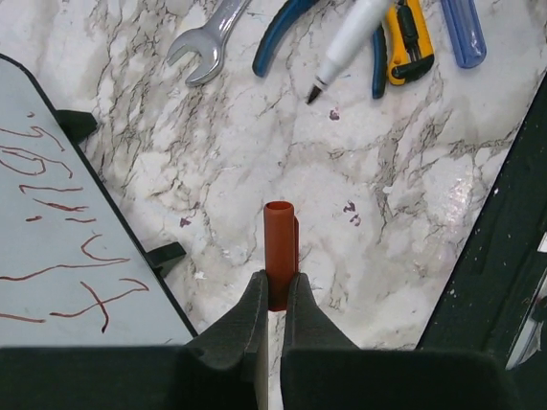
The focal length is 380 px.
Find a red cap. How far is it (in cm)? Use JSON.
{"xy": [279, 234], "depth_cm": 13.1}
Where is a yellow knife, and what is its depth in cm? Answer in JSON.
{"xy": [409, 47], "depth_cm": 30.1}
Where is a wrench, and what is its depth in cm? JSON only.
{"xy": [209, 43], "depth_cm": 32.1}
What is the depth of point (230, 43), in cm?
32.8
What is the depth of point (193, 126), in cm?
32.0
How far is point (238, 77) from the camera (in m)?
0.323
